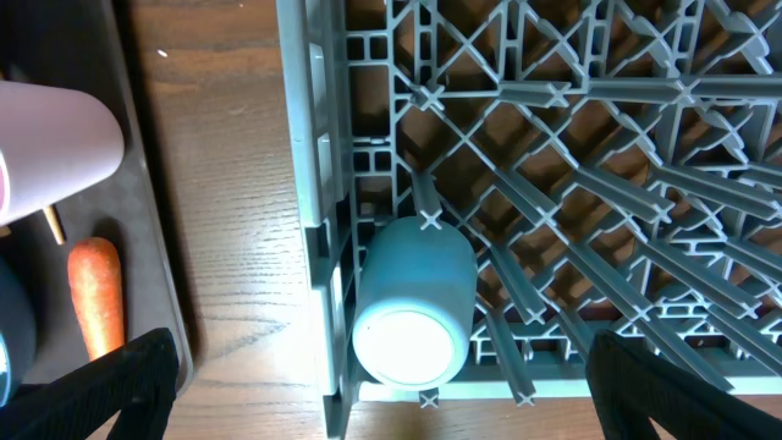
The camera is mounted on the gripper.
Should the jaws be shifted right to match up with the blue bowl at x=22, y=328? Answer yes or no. no
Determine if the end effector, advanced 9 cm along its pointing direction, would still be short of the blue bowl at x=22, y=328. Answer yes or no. yes
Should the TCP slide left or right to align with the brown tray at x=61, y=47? Going by the photo, left.
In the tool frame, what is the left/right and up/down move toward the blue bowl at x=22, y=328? Aligning the claw with the blue bowl at x=22, y=328 in the end effector's frame takes 0.263 m to the left and 0.118 m down.
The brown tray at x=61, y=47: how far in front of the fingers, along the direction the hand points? About 0.194 m, forward only.
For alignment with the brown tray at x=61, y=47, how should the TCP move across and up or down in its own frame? Move the gripper 0.205 m to the left and 0.066 m up.
